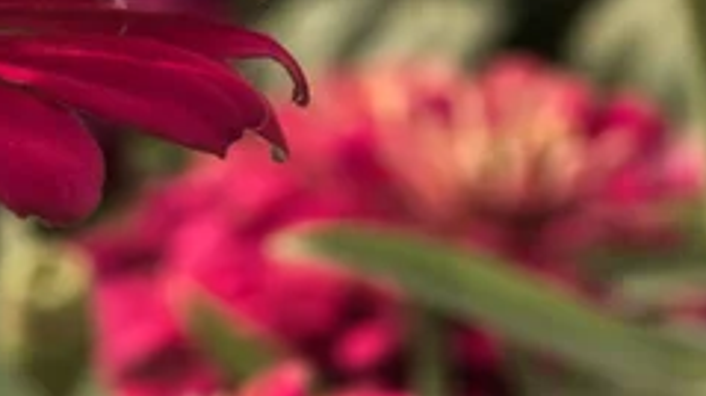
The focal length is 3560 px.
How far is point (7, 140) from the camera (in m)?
0.224
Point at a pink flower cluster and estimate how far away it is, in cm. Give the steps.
Position in the image: (388, 172)
Edges: (98, 302), (666, 131)
Span in the image = √((666 - 98)² + (302 - 131)²) = 593 px
Actual span ≈ 6.2 cm
Depth = focal length × actual span / span in the image = 3560 × 6.2 / 593 = 37.2 cm
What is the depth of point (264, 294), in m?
0.365
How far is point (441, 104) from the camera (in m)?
0.387
